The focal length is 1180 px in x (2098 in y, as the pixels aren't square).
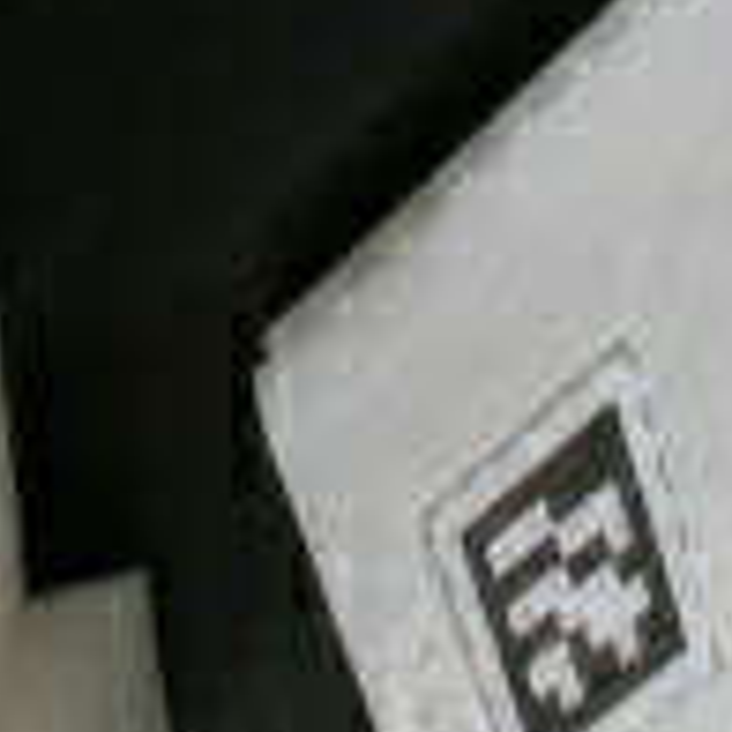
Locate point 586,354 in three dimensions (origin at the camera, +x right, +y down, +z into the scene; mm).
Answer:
(24, -1, 126)

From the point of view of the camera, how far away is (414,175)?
0.138 metres

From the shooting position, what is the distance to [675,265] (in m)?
0.123

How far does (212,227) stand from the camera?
142mm

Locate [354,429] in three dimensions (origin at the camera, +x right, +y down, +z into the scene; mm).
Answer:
(-1, 4, 131)

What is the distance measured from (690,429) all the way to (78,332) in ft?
0.238

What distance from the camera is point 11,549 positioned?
0.492 feet

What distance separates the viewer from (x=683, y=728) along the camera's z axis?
13.3 centimetres

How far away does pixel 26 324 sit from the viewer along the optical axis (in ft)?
0.480

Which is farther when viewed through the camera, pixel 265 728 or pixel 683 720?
pixel 265 728

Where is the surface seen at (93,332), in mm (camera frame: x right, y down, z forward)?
(-32, -2, 145)

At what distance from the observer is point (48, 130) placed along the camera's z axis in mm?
141

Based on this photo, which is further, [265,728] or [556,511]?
[265,728]

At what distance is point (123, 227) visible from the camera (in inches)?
5.62

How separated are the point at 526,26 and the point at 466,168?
14mm

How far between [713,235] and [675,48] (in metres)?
0.012

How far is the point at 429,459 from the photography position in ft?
0.428

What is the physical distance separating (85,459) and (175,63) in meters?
0.031
